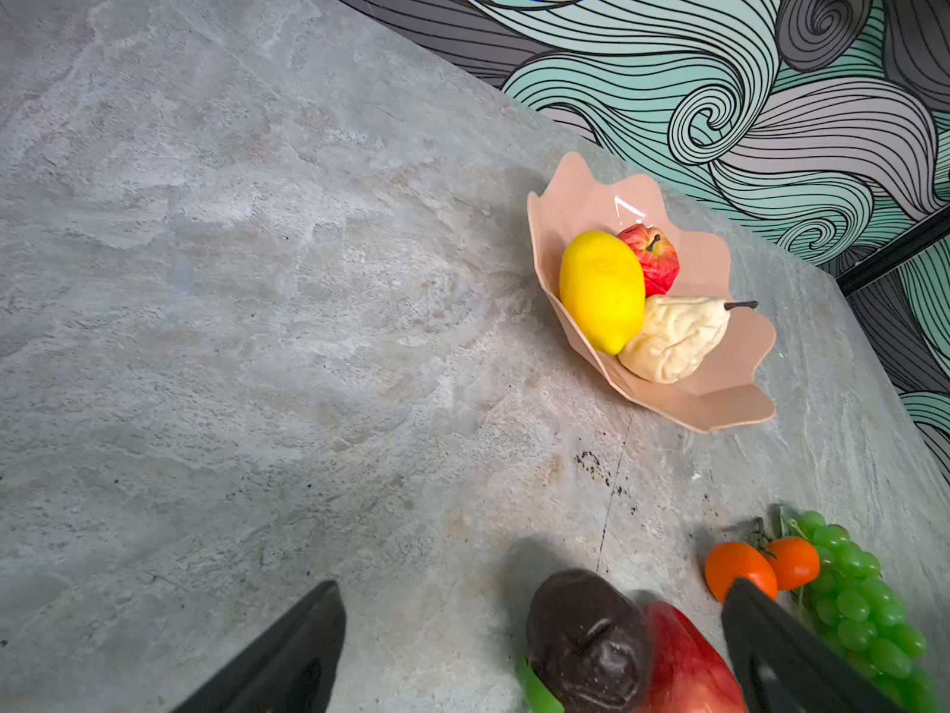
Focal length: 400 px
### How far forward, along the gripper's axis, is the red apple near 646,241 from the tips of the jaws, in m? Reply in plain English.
Along the tool axis, the red apple near 646,241 sits beyond the tool tip by 0.274 metres.

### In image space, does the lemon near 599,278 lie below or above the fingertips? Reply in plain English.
In the image, the lemon near 599,278 is above the fingertips.

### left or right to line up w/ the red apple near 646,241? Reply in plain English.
To grasp the red apple near 646,241, the jaws have to slide right.

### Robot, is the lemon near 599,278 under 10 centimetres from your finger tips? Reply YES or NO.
NO

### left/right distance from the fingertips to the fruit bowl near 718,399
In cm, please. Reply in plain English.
Lining my fingers up with the fruit bowl near 718,399 takes a sideways move of 15.4 centimetres to the right.

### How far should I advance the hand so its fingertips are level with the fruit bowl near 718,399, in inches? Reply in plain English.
To be level with the fruit bowl near 718,399, the gripper must still advance 8.6 inches.

